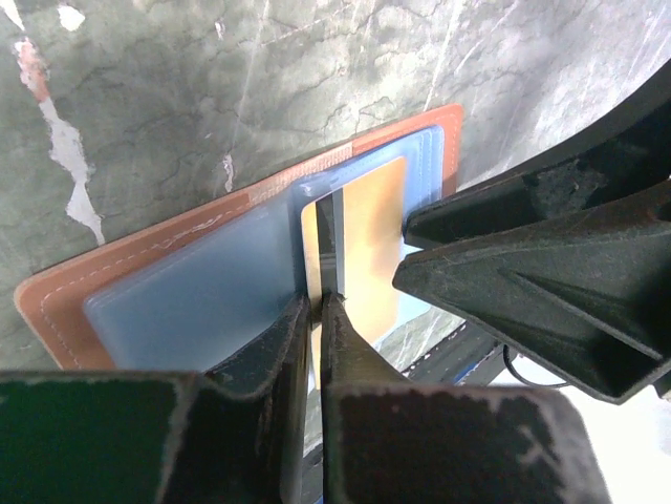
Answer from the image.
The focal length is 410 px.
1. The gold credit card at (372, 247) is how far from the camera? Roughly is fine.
16 centimeters.
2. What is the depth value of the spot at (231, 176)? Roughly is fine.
11 centimeters.
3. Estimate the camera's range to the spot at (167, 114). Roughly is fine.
10 centimeters.
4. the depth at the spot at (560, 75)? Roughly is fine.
22 centimeters.
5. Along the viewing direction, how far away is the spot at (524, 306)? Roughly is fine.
13 centimeters.
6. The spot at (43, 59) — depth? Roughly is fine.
8 centimeters.
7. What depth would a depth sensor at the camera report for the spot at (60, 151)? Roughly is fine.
8 centimeters.
